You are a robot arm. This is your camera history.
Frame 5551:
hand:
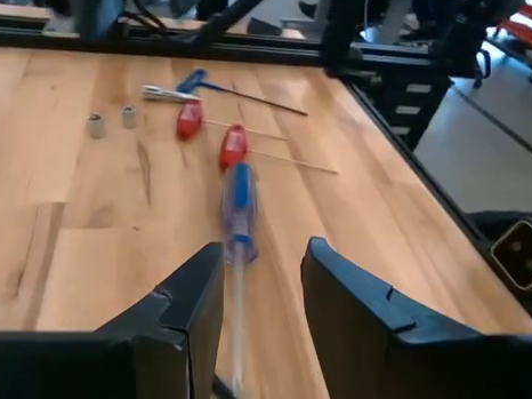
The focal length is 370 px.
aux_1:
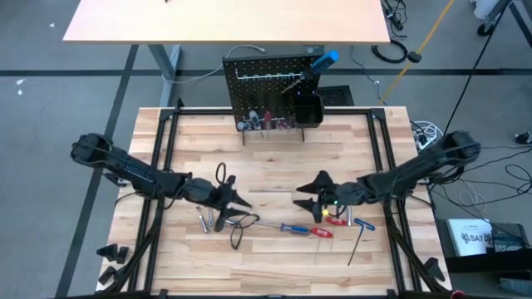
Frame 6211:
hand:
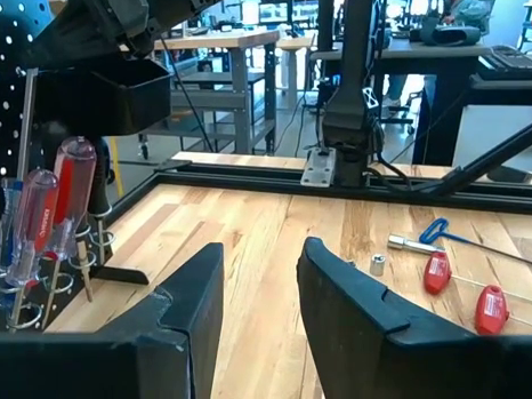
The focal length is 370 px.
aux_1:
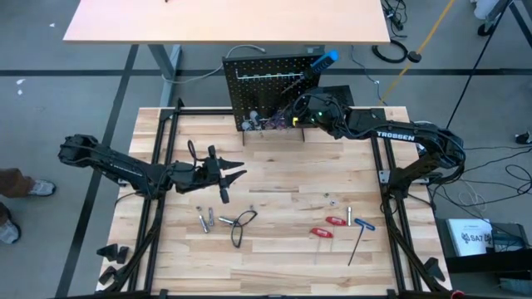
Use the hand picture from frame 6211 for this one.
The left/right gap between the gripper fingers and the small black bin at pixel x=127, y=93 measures 9.2 centimeters to the left.
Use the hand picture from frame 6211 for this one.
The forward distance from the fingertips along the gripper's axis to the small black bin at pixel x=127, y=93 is 20.5 centimeters.
